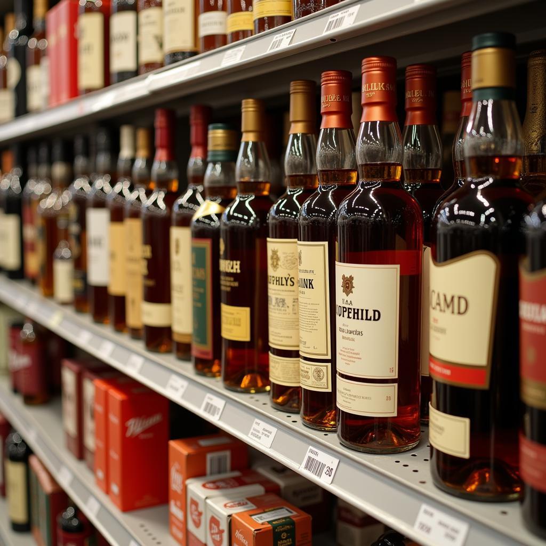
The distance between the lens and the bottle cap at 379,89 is 75 cm.
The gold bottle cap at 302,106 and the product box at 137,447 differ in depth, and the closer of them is the gold bottle cap.
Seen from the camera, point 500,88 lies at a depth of 67 cm.
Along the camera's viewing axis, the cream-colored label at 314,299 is 83 cm out.
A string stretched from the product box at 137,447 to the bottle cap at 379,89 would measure 62 cm.
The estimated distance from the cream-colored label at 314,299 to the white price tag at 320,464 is 14 cm.
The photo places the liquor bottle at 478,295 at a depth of 67 cm.
